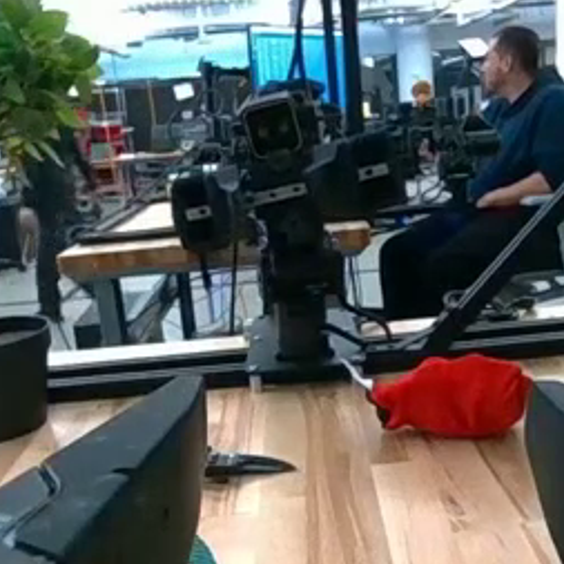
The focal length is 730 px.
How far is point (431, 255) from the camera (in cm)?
220.3
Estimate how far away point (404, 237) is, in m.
2.211
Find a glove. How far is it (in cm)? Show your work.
Location: (462, 397)
Edge pixels: (451, 360), (451, 435)
Apparent span = 435 - 360 = 75 px
Real span ~ 6.4 cm
Depth = focal length * real span / apparent span = 730 * 6.4 / 75 = 62.3 cm
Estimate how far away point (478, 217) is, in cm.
218.5
